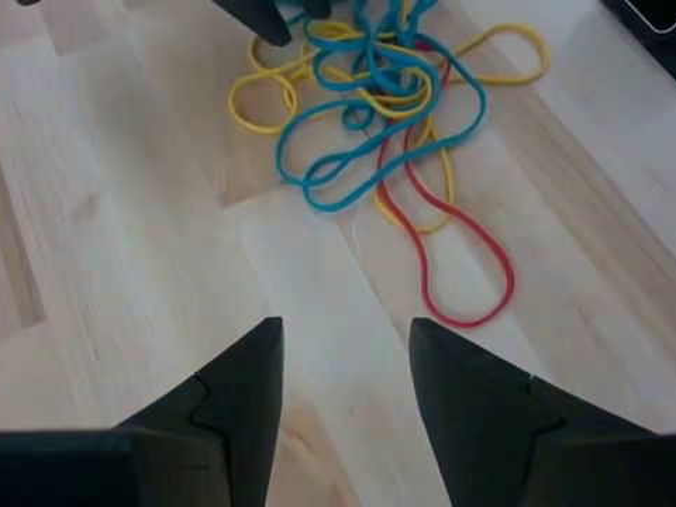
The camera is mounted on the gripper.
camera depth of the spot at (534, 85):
23.5 cm.
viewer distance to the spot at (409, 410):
18.2 cm.
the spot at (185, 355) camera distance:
18.4 cm.
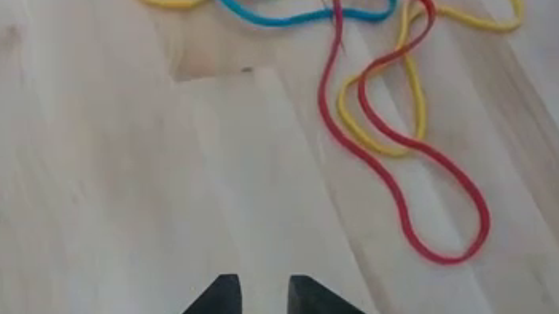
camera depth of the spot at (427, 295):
19.7 cm.
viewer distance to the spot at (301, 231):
19.1 cm.
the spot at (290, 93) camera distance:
21.5 cm.
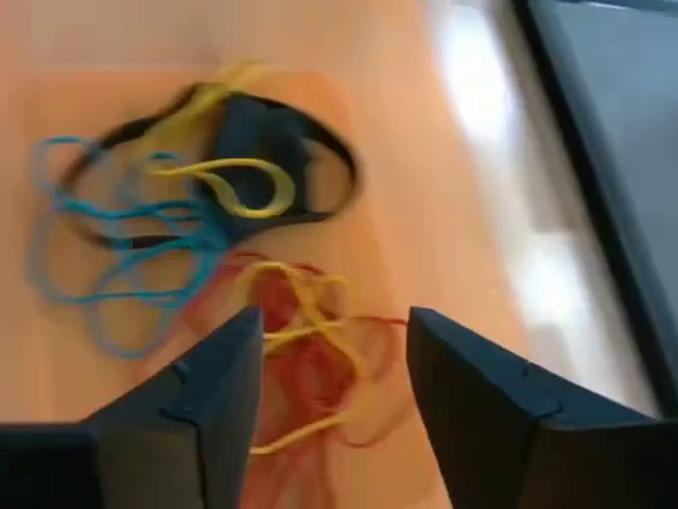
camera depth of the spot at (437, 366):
9.2 cm.
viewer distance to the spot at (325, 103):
26.3 cm.
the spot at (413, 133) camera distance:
28.4 cm.
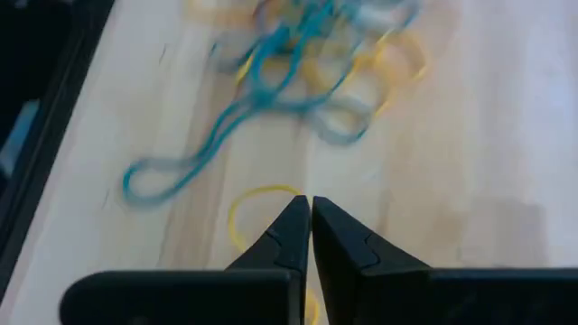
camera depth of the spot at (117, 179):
16.3 cm.
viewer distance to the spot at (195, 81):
17.9 cm.
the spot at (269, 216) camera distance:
15.9 cm.
